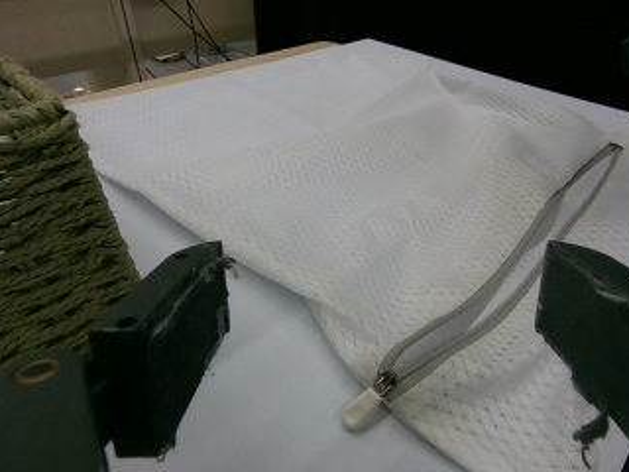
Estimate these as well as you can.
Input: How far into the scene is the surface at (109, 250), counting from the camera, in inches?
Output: 7.5
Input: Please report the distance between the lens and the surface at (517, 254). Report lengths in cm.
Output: 27.6
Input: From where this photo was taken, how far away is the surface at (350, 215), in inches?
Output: 12.1
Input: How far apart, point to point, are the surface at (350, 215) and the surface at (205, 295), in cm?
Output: 22.8
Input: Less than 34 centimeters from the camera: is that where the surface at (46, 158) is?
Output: yes
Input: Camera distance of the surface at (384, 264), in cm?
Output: 26.8
